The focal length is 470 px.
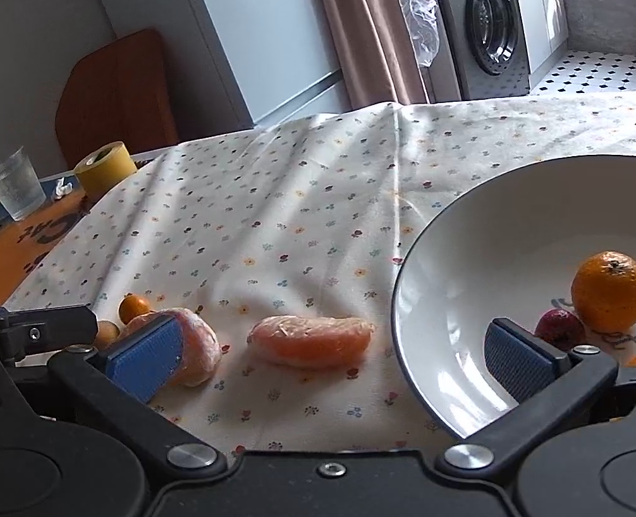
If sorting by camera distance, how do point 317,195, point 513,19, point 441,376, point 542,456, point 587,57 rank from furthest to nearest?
point 587,57 → point 513,19 → point 317,195 → point 441,376 → point 542,456

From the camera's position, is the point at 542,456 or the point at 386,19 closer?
the point at 542,456

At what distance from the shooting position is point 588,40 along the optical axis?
6.990 feet

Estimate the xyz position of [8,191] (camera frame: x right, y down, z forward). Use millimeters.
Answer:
(-501, -95, 638)

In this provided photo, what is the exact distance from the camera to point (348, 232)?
13.51 inches

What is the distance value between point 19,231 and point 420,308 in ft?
2.12

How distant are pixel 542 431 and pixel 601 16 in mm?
2779

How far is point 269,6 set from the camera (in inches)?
39.52

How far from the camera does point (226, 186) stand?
1.571ft

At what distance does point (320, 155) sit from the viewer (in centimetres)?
44.3

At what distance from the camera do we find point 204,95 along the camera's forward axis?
1.10 m

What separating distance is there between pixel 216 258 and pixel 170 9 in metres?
0.89

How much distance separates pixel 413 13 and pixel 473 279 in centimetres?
129.6

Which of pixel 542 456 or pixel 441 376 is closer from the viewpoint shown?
pixel 542 456

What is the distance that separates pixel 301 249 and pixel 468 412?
19.7cm

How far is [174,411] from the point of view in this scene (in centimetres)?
26.4

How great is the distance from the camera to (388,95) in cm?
123.7

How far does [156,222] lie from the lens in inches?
17.84

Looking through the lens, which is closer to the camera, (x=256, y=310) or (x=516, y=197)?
(x=516, y=197)

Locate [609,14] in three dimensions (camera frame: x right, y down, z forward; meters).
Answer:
(1.581, -1.276, 1.939)

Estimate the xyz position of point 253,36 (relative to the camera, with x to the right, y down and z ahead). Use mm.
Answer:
(-154, -510, 999)

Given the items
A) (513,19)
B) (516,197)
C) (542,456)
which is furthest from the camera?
(513,19)

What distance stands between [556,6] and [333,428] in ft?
8.54
